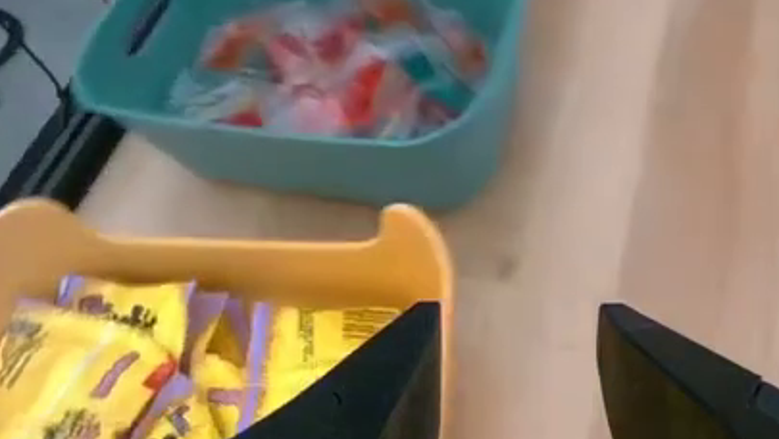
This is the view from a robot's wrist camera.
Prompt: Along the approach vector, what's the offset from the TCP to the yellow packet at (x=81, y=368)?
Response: 11.6 centimeters

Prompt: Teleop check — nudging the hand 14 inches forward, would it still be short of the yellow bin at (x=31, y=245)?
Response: no

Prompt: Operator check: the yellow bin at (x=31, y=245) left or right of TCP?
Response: left

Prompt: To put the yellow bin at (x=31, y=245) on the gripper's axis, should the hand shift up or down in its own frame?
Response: down

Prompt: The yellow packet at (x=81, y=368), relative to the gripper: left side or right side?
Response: left

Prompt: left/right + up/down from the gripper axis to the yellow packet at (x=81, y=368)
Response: left by 16.8 centimeters, then down by 8.5 centimeters

